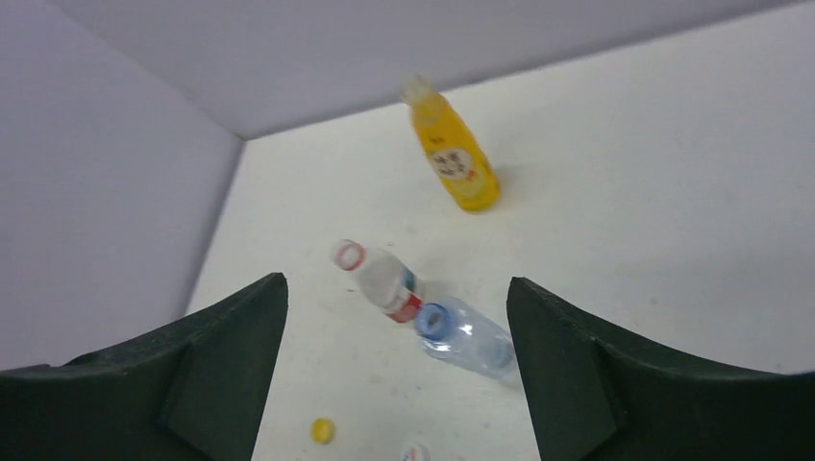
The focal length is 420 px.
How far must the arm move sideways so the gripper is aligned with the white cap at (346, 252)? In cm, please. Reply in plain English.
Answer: It comes to 5.8 cm to the left.
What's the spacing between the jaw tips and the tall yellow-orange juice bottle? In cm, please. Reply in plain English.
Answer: Distance is 35.3 cm.
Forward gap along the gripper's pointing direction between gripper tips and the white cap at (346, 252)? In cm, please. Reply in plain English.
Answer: The white cap at (346, 252) is 18.6 cm ahead.
